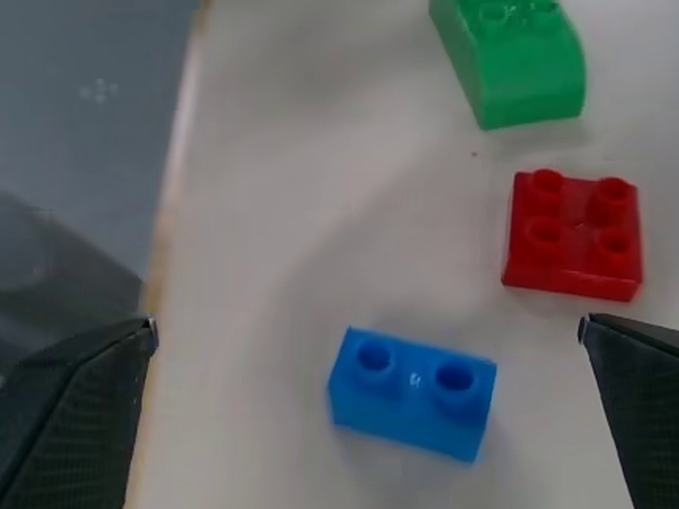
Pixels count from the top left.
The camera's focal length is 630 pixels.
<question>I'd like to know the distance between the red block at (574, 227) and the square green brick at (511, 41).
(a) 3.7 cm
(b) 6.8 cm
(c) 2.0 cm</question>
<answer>(b) 6.8 cm</answer>
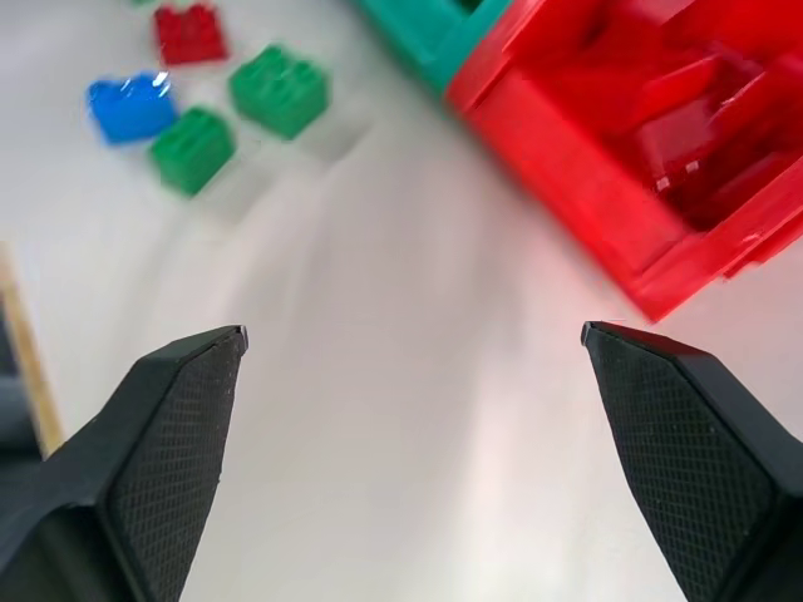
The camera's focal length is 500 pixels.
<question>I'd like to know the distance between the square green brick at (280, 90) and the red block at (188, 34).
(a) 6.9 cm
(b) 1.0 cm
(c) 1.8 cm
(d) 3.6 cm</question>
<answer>(a) 6.9 cm</answer>
